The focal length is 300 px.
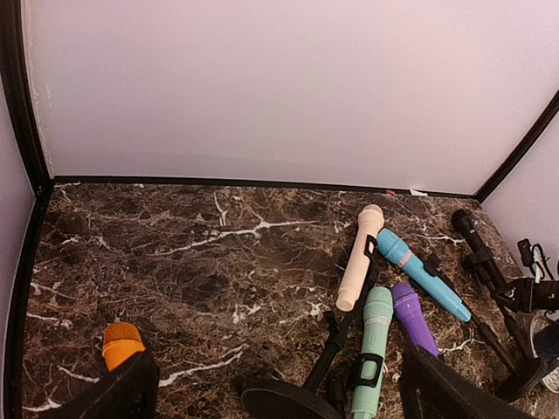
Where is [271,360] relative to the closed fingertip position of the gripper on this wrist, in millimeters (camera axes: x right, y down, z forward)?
(-4, 133, 253)

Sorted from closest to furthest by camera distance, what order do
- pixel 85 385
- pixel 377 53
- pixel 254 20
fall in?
pixel 85 385
pixel 254 20
pixel 377 53

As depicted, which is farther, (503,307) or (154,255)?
(503,307)

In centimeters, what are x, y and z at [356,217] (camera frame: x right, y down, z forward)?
(16.5, 1.3, 56.8)

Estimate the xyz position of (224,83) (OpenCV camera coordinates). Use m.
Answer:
(-0.068, -0.185, 0.405)

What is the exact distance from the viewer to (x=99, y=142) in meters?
0.420

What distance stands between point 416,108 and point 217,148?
390 mm

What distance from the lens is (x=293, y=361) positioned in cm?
35.0

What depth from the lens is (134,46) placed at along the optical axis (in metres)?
0.324

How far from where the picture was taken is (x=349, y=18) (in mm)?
360

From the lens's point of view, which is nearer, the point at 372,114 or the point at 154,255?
the point at 154,255

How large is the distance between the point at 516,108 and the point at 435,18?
0.430 m

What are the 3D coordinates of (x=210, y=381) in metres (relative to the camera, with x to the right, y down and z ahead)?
(-0.072, 0.199, 0.306)

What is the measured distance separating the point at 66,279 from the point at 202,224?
21.9 cm

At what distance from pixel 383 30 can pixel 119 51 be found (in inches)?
15.08

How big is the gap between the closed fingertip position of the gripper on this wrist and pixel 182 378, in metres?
0.270

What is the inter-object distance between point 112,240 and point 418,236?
580mm

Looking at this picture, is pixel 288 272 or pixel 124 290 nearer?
pixel 124 290

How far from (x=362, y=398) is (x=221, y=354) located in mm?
177

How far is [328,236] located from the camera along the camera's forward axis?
1.683ft

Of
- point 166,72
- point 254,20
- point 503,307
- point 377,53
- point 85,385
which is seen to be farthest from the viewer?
point 503,307

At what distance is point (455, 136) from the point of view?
1.999 ft

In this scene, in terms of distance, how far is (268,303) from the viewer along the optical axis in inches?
15.67

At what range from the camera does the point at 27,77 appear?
29.5 cm

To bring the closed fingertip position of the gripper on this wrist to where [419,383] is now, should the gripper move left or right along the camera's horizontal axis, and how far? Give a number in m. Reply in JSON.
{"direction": "right", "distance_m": 0.044}

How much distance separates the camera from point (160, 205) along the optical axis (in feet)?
1.478

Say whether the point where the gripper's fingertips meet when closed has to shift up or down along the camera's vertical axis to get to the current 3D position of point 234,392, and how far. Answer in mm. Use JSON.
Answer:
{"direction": "down", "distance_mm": 158}
